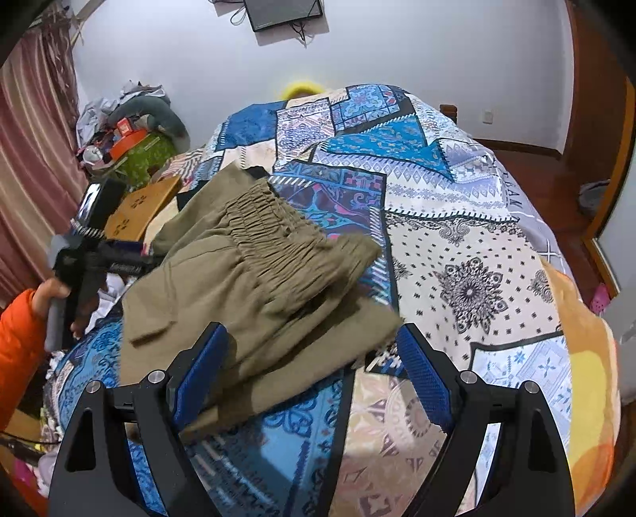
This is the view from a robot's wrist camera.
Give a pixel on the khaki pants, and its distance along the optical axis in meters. x=254, y=286, 0.136 metres
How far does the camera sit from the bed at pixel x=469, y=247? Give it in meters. Approx. 0.280 metres.
